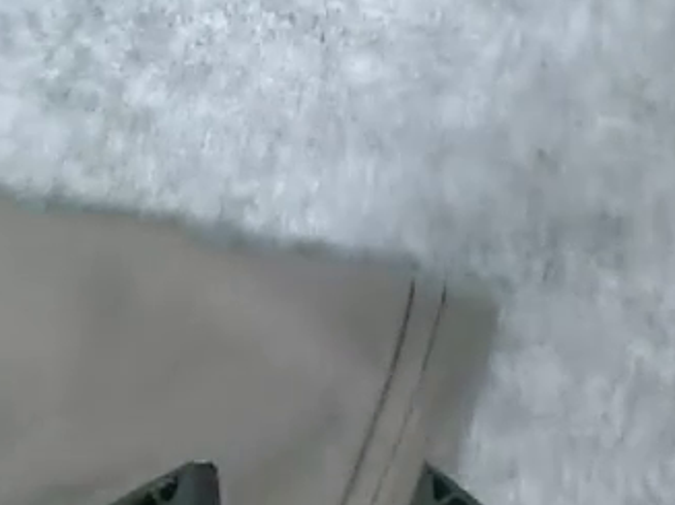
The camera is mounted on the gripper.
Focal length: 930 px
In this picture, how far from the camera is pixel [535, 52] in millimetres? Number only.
206
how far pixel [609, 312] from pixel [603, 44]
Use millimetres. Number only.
58
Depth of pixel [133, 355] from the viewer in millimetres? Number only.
201
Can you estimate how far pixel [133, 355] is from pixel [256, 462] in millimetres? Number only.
37
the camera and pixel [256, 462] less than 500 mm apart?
Yes.
